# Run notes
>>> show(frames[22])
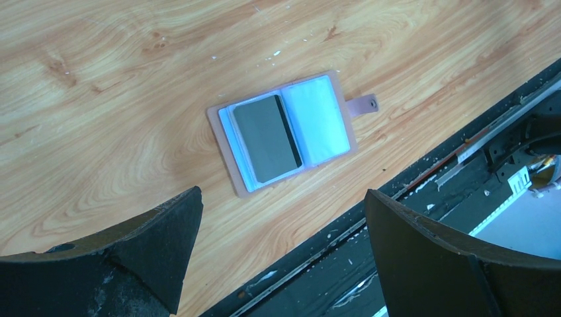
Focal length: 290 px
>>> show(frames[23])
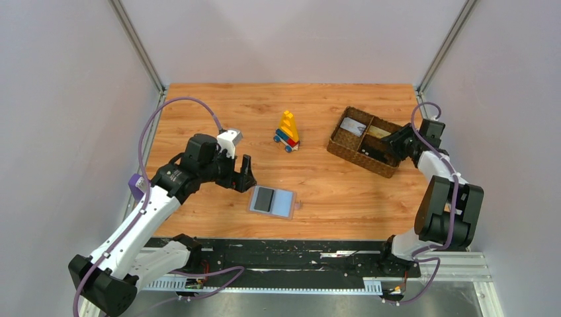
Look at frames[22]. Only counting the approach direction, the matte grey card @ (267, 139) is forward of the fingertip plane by 13.6 centimeters.
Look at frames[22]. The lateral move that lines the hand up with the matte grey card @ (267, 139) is 2.0 centimeters left.
